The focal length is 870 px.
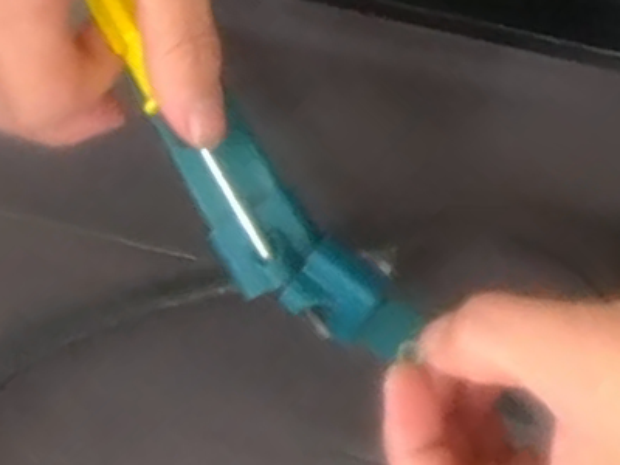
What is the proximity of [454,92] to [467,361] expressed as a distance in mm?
219

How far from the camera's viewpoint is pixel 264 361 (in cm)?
35.1

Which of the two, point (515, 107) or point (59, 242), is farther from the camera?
point (515, 107)

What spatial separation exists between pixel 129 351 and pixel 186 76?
0.484 ft

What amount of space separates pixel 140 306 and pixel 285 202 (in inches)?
4.34

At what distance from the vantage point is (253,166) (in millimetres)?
270

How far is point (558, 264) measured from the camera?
0.372 meters

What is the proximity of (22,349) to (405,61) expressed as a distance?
0.709ft

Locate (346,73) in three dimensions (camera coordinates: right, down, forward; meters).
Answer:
(0.017, -0.074, 0.404)

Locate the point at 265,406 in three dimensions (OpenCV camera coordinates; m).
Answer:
(-0.018, 0.070, 0.347)

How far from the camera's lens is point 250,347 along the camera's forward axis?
352 millimetres

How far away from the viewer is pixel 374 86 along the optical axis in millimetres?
404

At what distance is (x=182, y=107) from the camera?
0.794 ft

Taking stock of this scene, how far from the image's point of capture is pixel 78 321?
348 millimetres

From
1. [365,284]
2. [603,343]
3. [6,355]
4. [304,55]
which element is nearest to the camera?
[603,343]

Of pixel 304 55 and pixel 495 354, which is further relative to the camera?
pixel 304 55

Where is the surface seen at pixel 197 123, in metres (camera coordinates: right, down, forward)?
(-0.032, -0.031, 0.246)

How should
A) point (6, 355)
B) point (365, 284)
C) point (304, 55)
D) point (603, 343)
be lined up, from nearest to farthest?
point (603, 343), point (365, 284), point (6, 355), point (304, 55)

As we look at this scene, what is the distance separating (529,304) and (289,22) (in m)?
0.233

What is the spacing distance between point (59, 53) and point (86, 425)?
0.166m

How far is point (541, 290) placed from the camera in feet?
1.207

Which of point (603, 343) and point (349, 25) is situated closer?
point (603, 343)

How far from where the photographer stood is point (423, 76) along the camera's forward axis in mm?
410
